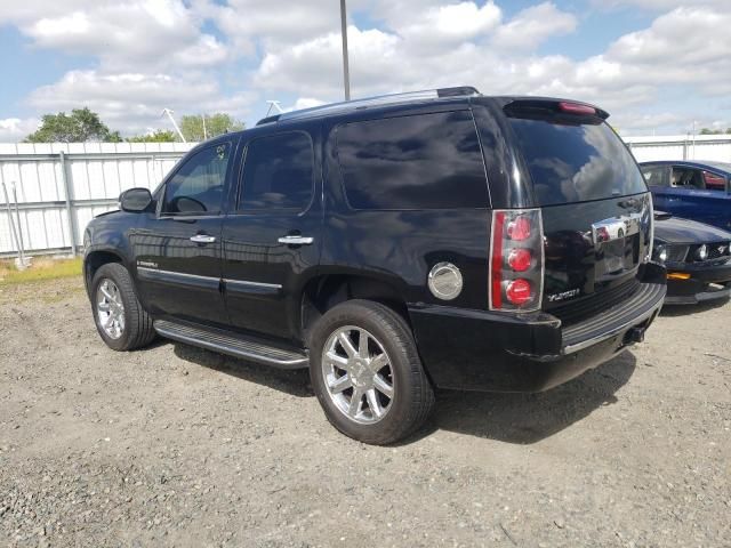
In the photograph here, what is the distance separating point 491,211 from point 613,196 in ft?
3.56

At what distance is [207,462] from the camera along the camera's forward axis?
3381 millimetres

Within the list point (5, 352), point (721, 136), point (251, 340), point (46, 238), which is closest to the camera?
point (251, 340)

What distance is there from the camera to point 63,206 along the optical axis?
43.1ft

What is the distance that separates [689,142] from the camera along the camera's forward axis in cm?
1847

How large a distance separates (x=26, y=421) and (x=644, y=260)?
4.30 meters

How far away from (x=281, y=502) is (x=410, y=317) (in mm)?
1131

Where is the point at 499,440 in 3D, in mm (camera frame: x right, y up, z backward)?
(796, -986, -3539)

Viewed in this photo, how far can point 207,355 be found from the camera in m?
5.38

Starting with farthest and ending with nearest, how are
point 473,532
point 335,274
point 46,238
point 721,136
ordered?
1. point 721,136
2. point 46,238
3. point 335,274
4. point 473,532

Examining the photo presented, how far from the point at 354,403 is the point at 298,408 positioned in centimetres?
70

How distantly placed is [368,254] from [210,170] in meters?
1.87

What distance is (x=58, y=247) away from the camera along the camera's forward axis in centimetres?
1328

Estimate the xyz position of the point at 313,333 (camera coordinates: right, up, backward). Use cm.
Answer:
(-32, -37, -364)

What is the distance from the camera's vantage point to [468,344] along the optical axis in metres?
2.97

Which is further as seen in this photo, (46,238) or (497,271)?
(46,238)

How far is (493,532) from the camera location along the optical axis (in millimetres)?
2637

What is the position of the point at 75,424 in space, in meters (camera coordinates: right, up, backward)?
(-1.95, -1.01, -4.02)

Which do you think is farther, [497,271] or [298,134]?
[298,134]

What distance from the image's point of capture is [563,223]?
3.00 m

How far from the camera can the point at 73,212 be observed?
1323cm

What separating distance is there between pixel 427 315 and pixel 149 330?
332 cm
